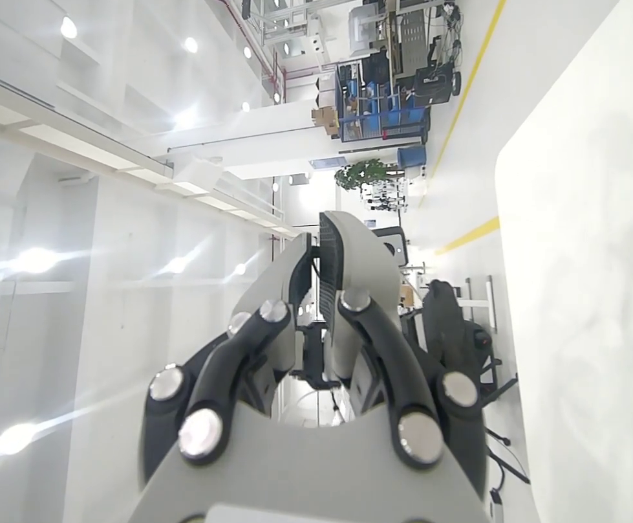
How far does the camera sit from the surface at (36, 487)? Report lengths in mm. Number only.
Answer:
3878
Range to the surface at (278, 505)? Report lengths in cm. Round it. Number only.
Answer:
6
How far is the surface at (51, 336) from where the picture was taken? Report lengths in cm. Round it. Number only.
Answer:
399
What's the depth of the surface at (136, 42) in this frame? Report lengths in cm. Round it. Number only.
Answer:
407
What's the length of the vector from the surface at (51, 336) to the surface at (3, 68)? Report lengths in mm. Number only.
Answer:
3273
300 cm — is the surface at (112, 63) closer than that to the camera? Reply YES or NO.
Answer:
NO
